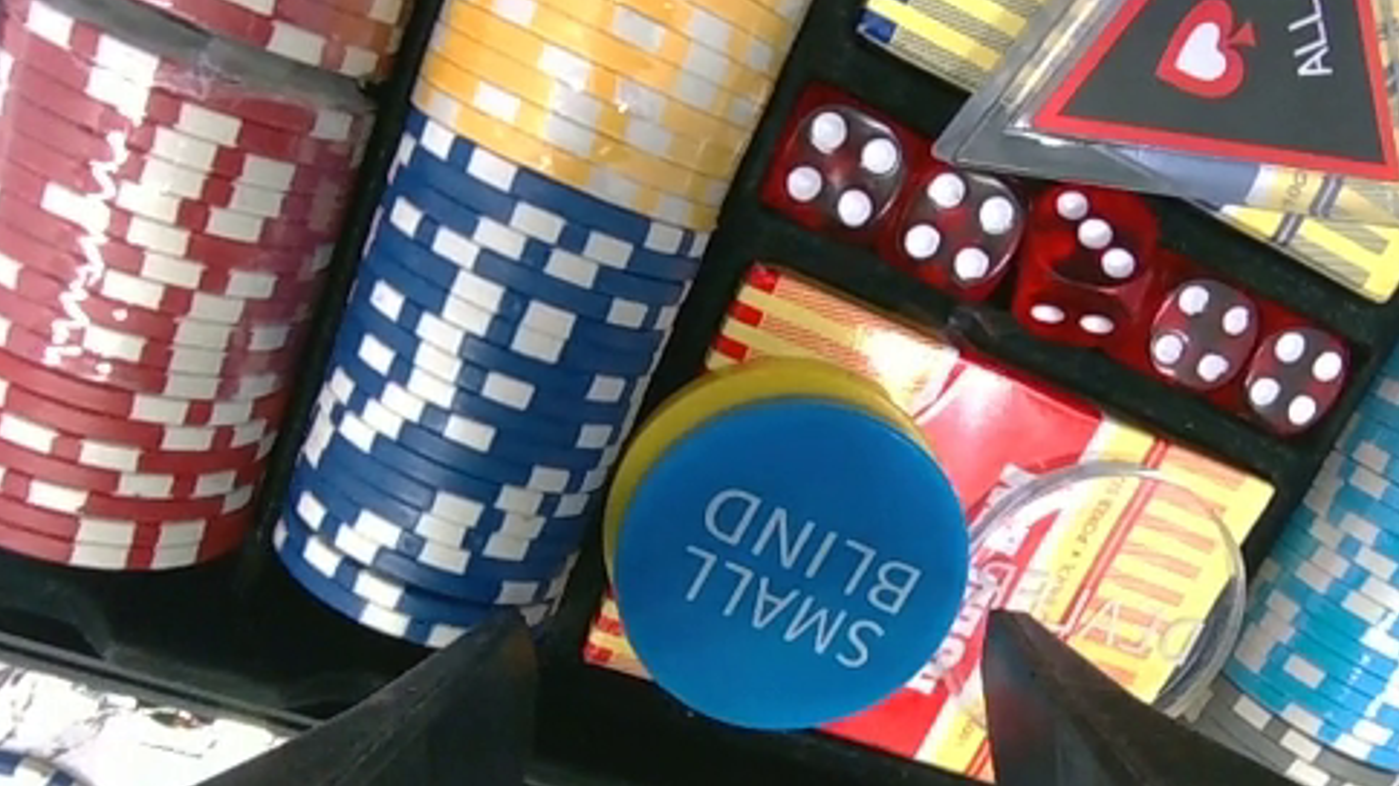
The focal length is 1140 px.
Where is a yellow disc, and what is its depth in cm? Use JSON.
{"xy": [620, 174], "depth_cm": 12.8}
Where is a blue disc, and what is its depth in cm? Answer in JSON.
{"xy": [793, 550], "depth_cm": 15.7}
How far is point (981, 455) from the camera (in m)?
0.169
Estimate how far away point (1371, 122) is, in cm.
14.9
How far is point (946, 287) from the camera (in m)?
0.160
